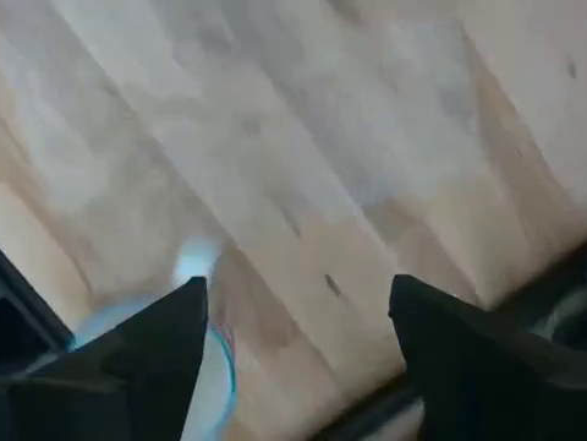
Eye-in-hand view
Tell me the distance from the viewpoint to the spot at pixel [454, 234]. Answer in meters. ~0.306 meters
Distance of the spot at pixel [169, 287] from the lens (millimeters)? ~283 millimeters
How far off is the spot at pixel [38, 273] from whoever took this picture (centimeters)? ~26.9 centimeters
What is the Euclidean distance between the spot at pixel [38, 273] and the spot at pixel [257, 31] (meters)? ~0.231 meters
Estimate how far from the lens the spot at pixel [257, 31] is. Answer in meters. ~0.271 meters
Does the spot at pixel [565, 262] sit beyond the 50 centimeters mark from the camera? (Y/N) N
